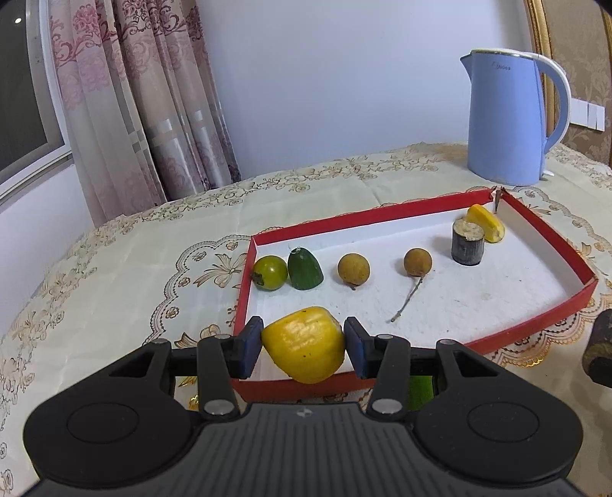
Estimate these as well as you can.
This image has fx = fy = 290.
After rotating the image 360 degrees, is the green tomato seen at (268, 275) on the right or left of the blue electric kettle?
Options: right | left
left
In this photo, which edge of the blue electric kettle faces toward the green tomato seen at (268, 275): left or right?
Options: right | left
left
Calling sorted(objects, key=lambda o: o.y) on pixel coordinates with y pointing down, which is last, the blue electric kettle or the green tomato seen at (268, 275)?
Options: the green tomato | the blue electric kettle
the green tomato
